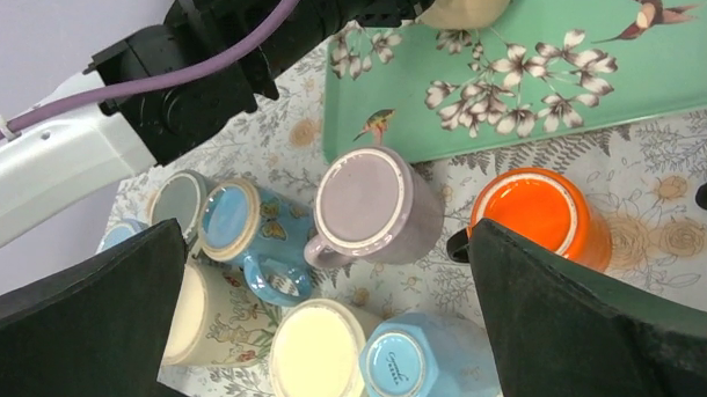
Suppose a caption reads 'the orange mug at (x=530, y=200) appears on the right side of the cream mug at (x=325, y=328)'. Is the caption correct? Return JSON.
Answer:
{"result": "yes"}
If this picture were rotated 180 degrees, would the cream mug at (x=325, y=328) end up to the right or left of the orange mug at (x=530, y=200)? Return JSON.
Answer:
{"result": "right"}
Which side of the photo, top or bottom, should a crop start from so that the orange mug at (x=530, y=200) disappears before the cream mug at (x=325, y=328)? Return JSON.
Answer:
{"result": "top"}
To make the blue mug at (x=256, y=232)'s bounding box enclose the lilac mug at (x=379, y=206) as well, do you extend it on the right or left side? Return JSON.
Answer:
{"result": "right"}
